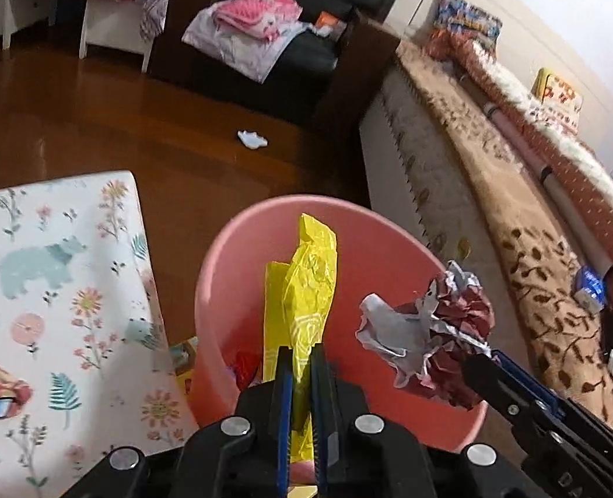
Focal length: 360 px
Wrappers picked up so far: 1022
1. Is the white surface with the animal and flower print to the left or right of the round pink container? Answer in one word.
Left
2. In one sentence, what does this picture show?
It shows wrappers and black gripper parts at a round pink container in a room with a brown floor and patterned fabrics.
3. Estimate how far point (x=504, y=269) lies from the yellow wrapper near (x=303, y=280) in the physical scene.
The distance is about 18.3 in.
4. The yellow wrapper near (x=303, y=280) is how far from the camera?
It's about 5.1 in away.
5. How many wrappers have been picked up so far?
1022 wrappers
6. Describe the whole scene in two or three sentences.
Black gripper parts reach in from the bottom and right of the view, with a yellow wrapper and a crumpled silver and dark red wrapper in front of a round pink container. A white surface printed with flowers and animals is on the left, and patterned beige fabric covers something long on the right. The floor is dark brown, and pink and white cloths lie on a dark piece of furniture at the back.
